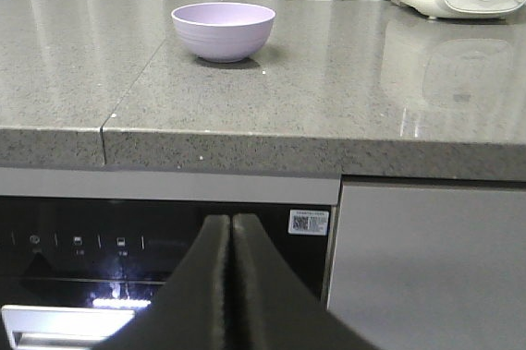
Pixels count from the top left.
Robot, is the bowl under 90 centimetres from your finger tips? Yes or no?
yes
